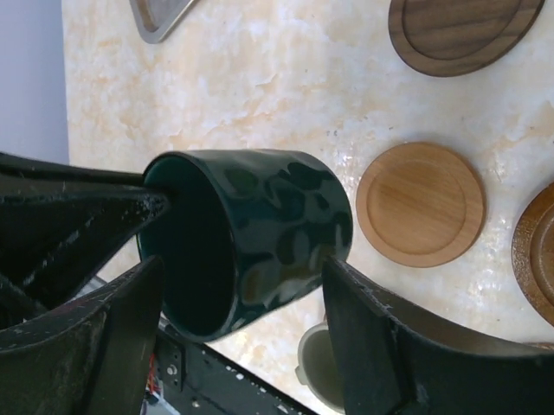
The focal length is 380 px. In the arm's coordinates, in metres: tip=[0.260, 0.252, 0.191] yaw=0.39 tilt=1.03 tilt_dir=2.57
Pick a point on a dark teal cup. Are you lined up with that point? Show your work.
Dark teal cup: pixel (251, 229)
Where the gripper would land, going straight down: (243, 261)
Gap right in the image ≈ 0.003 m
Gap up in the image ≈ 0.014 m
Image right, in the arm's axes = (cos(yaw), sin(yaw)) = (cos(0.39), sin(0.39)) = (0.925, 0.380)
Image up, in the arm's axes = (-sin(yaw), cos(yaw)) = (-0.380, 0.925)
Move = gap right · image right + gap up · image up = 0.003 · (0.925, 0.380) + 0.014 · (-0.380, 0.925) = (-0.003, 0.014) m
Goal = tip + move = (0.260, 0.252) + (-0.003, 0.014) = (0.257, 0.266) m
Length of the move = √((-0.003)² + 0.014²) = 0.014 m
Lined up (within 0.02 m)? 0.014 < 0.02, so yes
